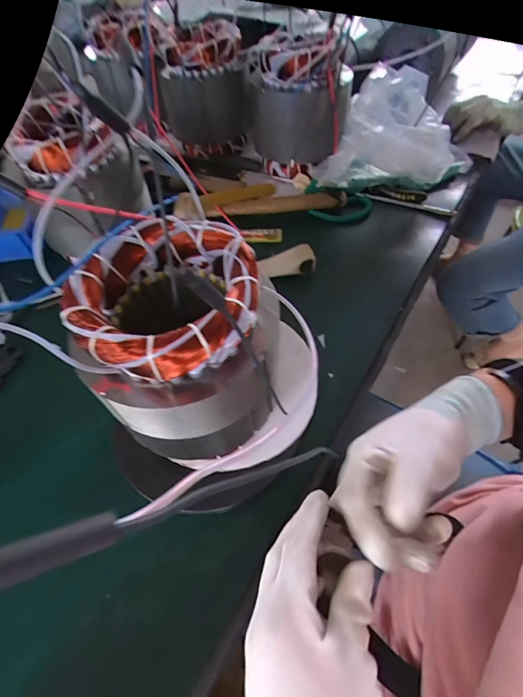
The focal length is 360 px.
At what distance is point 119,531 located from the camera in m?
0.094

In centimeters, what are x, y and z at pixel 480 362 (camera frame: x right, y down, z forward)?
(74.1, 4.9, 123.6)

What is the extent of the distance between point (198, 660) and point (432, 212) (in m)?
0.627

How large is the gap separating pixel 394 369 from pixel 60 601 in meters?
1.231

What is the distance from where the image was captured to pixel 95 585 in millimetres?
309

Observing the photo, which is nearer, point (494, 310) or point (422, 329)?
point (494, 310)

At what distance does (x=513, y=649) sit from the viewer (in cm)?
20.2

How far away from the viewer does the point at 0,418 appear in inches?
15.94

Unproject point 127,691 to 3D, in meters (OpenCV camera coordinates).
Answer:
(-0.100, 0.256, 0.273)

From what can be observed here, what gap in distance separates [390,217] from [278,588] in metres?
0.541

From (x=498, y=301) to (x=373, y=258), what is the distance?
59.6 centimetres

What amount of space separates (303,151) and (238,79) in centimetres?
17.4

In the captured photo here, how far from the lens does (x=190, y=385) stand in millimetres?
252

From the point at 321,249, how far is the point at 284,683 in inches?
21.40

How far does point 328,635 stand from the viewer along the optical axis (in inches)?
8.18

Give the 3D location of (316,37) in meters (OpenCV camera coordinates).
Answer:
(0.083, -0.469, 0.551)

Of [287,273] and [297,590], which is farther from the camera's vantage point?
[287,273]

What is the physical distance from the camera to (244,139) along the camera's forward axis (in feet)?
2.308

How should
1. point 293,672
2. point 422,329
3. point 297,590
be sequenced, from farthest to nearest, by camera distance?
point 422,329
point 297,590
point 293,672

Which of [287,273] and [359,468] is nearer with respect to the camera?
[359,468]

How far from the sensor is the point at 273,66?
530 mm

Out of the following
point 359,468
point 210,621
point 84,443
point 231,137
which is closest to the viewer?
point 359,468

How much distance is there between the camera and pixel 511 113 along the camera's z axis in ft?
2.003
